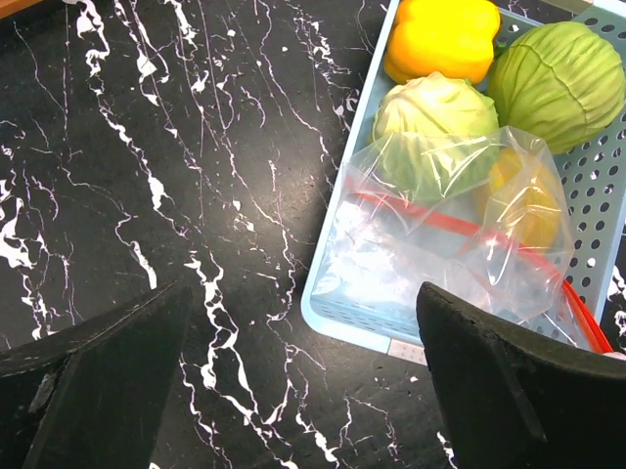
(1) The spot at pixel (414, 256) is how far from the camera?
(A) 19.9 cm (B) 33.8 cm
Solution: (B)
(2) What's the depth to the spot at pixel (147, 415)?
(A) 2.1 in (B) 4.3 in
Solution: (B)
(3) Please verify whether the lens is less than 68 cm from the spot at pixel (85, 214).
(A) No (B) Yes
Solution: (B)
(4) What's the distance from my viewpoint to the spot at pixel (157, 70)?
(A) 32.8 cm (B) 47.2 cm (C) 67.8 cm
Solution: (A)
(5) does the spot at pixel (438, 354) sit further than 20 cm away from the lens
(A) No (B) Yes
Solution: (A)
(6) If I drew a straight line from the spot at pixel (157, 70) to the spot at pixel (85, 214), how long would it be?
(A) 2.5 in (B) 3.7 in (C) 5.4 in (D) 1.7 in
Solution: (C)
